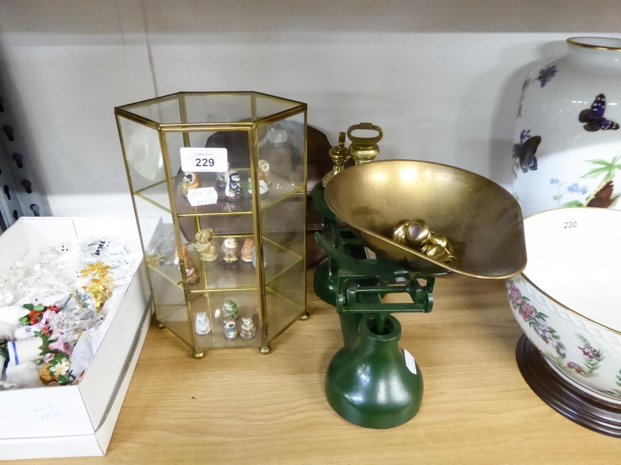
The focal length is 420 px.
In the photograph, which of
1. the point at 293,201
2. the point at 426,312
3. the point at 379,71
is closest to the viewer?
the point at 426,312

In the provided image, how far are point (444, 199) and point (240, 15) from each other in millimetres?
510

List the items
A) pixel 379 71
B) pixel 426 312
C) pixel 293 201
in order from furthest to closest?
pixel 379 71
pixel 293 201
pixel 426 312

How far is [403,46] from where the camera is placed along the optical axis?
2.68 ft

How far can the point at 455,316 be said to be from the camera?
0.80 m

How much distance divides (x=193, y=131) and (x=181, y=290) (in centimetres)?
27

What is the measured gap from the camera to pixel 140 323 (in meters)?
0.72

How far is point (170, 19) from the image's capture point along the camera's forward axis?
2.50ft

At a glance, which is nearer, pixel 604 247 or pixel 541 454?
pixel 541 454

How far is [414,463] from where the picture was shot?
55 cm

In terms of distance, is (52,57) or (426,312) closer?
(426,312)

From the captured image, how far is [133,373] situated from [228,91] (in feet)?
1.60

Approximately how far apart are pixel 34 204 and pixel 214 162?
590mm

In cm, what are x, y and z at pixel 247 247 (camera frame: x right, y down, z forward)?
(-10, 2, 67)

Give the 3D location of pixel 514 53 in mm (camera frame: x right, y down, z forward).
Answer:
(413, -363, 842)

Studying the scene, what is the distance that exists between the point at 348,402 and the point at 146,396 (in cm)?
31

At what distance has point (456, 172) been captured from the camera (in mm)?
571

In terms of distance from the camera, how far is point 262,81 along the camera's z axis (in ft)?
2.70

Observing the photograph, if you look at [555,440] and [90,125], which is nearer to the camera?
[555,440]

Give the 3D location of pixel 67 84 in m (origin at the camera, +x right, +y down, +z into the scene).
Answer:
(-0.47, -0.29, 0.81)

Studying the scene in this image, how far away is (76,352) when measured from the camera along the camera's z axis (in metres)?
0.60

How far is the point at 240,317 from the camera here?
28.6 inches

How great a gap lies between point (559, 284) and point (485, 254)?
1.18ft
